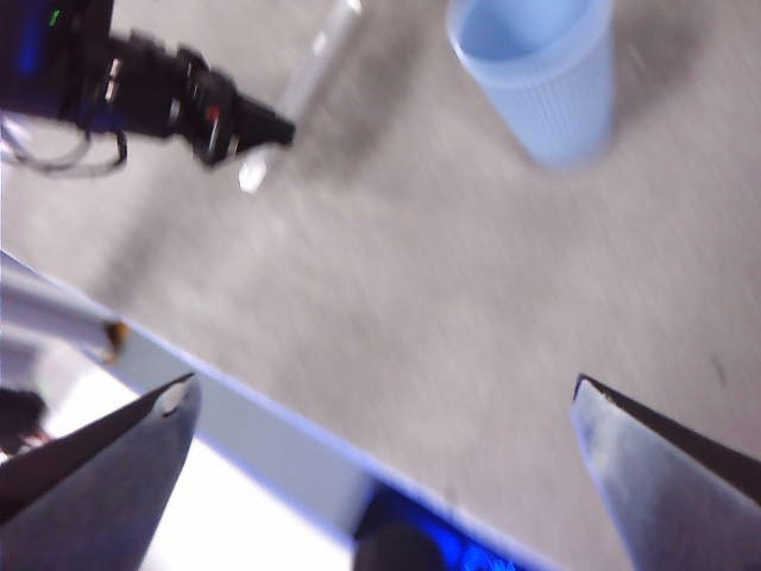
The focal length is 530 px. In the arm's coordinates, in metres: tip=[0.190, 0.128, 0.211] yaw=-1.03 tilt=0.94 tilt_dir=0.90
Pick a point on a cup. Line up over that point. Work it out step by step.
Cup: at (542, 75)
Spot straight below the gripper: (546, 487)
Offset right in the picture ≈ 0.043 m
Offset up in the picture ≈ 0.170 m
Picture right, in the arm's axes = (cos(yaw), sin(yaw)) = (cos(-1.03), sin(-1.03)) = (0.515, -0.857)
Picture up, in the arm's axes = (-sin(yaw), cos(yaw)) = (0.857, 0.515)
Move = offset right · picture right + offset up · picture up = 0.043 · (0.515, -0.857) + 0.170 · (0.857, 0.515) = (0.168, 0.051) m
New position = tip + move = (0.190, 0.128) + (0.168, 0.051) = (0.358, 0.179) m
Length of the move = √(0.168² + 0.051²) = 0.176 m
Lined up to begin with (within 0.02 m)? 0.176 ≥ 0.02, so no
